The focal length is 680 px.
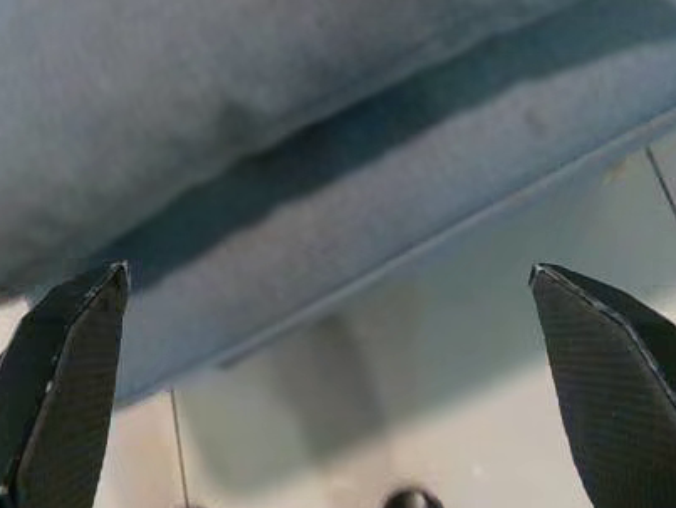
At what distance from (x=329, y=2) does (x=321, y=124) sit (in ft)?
0.28

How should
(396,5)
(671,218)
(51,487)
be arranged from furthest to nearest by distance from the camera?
(671,218)
(396,5)
(51,487)

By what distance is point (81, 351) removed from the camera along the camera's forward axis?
85 mm

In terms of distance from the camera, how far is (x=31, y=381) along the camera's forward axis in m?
0.07

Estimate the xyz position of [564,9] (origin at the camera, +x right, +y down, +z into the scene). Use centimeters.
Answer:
(11.0, -12.0, 33.4)

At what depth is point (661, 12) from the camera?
0.33 meters

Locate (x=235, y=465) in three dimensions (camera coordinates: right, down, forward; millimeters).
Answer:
(-114, 231, 762)

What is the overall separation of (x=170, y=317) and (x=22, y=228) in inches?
4.02

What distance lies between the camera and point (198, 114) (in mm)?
294

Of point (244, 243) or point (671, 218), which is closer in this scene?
point (244, 243)

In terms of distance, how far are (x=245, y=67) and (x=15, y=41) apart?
134mm

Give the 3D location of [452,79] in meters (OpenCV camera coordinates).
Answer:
(0.058, -0.090, 0.349)

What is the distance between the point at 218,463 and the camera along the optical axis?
769 millimetres

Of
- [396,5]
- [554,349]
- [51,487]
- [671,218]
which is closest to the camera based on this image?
[51,487]

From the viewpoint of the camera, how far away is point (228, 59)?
0.946ft

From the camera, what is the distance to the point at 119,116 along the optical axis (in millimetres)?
297

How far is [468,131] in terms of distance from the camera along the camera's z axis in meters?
0.35

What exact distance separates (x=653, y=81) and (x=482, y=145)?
0.09 m

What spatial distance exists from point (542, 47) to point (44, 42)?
248 millimetres

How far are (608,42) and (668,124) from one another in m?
0.07

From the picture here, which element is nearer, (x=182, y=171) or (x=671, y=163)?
(x=182, y=171)

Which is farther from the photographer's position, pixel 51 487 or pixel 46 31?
pixel 46 31

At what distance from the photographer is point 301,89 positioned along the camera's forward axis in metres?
0.30
